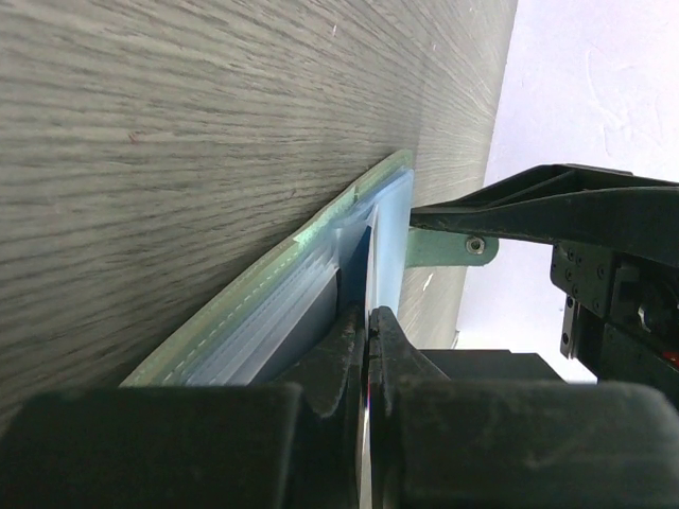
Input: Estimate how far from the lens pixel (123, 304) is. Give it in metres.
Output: 0.073 metres
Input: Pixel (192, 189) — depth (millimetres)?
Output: 82 millimetres
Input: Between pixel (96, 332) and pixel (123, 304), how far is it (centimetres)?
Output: 0.6 centimetres
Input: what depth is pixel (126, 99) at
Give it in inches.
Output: 2.6 inches
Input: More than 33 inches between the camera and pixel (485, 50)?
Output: nope
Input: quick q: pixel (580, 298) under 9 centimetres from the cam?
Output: nope
